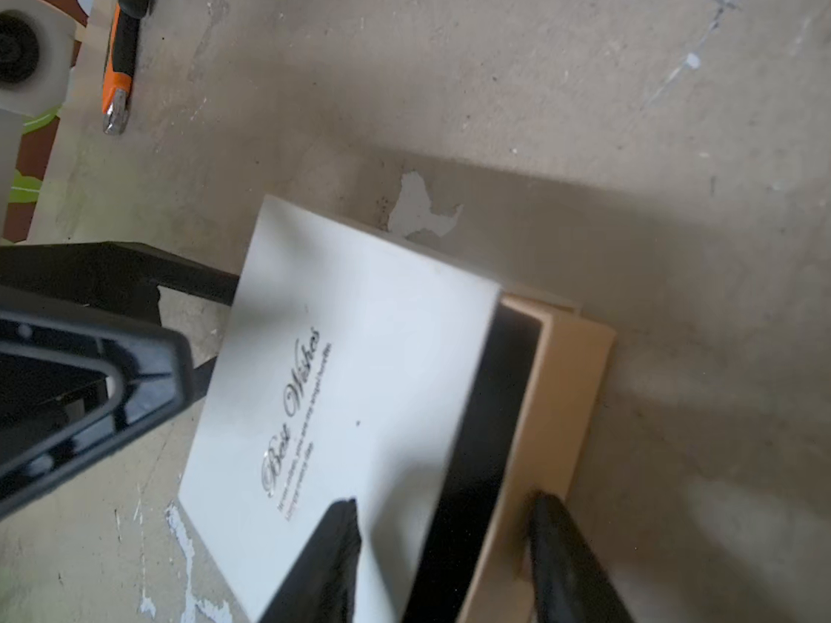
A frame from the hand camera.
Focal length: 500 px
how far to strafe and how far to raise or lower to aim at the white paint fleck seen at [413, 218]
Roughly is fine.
Left 0.01 m; up 0.02 m.
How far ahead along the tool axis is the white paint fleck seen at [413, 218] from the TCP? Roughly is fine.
0.08 m.
